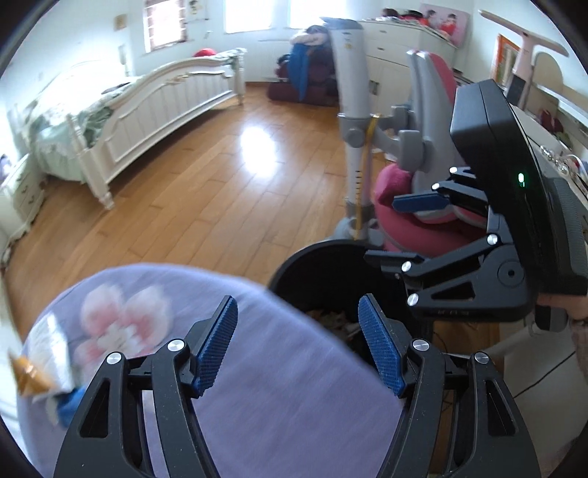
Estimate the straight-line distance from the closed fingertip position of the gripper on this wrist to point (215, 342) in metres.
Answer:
0.058

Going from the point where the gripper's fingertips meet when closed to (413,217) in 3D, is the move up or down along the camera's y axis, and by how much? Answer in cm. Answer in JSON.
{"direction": "up", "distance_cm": 10.2}

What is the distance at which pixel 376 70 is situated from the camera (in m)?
1.463

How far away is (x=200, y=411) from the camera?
142 millimetres

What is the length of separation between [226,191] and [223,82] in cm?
146.7

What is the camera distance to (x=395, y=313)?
1.319ft

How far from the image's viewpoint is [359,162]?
54.6 centimetres

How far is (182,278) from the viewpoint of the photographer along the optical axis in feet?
0.701

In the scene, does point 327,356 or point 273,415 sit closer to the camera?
point 273,415

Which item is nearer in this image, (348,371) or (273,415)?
(273,415)

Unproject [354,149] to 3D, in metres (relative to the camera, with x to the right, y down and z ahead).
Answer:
(0.150, -0.243, 0.523)

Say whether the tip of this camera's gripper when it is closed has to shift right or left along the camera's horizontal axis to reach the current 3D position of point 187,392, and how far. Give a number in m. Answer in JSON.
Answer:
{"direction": "left", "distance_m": 0.035}

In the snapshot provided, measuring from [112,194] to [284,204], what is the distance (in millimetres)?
1229

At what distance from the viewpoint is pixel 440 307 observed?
3.97 inches

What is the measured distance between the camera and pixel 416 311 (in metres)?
0.113

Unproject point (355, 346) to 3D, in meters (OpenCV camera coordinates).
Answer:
(0.152, 0.252, 0.515)

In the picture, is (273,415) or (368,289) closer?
(273,415)

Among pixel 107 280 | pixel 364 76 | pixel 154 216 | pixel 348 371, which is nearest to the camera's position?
pixel 348 371

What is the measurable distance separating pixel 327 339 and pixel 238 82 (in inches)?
101.60

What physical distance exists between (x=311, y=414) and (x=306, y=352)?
5.5 centimetres

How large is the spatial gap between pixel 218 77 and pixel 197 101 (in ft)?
1.189

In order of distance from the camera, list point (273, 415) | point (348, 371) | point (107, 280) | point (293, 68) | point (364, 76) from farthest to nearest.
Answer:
point (293, 68), point (364, 76), point (107, 280), point (348, 371), point (273, 415)

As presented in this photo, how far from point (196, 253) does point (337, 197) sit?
732 mm

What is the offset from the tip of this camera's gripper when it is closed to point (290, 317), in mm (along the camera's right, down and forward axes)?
(-3, 30, 69)

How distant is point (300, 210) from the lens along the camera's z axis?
1.069m

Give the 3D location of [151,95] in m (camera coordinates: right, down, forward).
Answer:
(-0.980, -1.032, 1.062)

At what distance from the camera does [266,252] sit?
908mm
